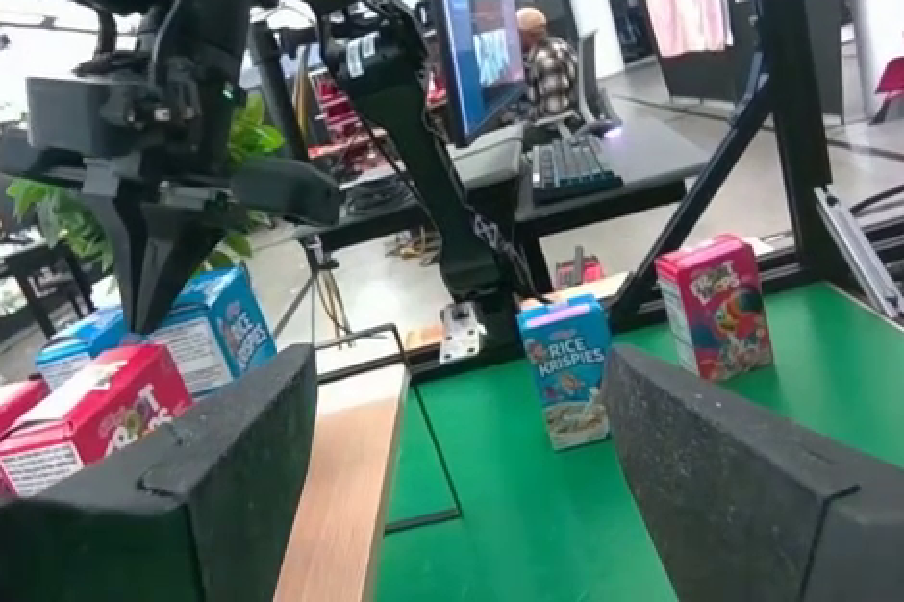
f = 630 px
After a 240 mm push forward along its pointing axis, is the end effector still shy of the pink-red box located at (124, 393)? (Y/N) N
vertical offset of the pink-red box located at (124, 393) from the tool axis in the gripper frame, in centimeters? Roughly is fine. It's 8 cm down.
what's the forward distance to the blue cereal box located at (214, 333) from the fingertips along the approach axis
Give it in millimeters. Estimated 214 mm.
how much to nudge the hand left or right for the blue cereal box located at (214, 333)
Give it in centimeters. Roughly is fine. My estimate is 12 cm left.
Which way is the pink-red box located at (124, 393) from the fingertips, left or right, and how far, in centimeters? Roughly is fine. 13 cm left or so.
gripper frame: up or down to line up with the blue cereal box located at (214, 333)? The gripper should go down.
